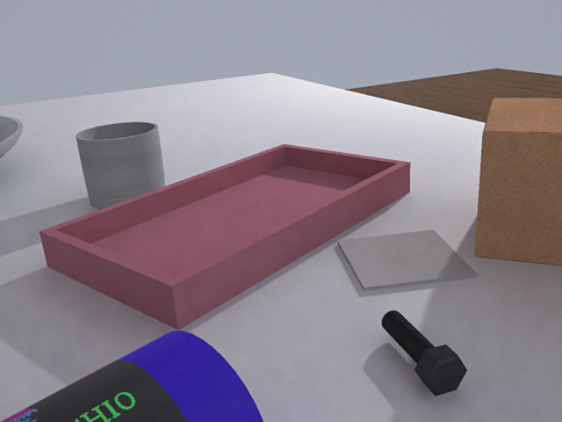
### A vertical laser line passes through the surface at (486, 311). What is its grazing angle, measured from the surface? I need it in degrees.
90 deg

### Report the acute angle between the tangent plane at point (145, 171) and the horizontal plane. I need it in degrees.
89 deg

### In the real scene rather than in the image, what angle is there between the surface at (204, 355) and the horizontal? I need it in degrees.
16 deg

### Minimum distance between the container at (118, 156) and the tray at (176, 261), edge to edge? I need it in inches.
1.1 inches

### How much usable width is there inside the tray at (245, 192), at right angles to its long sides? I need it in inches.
3.4 inches

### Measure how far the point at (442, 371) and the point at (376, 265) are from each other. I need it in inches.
3.3 inches

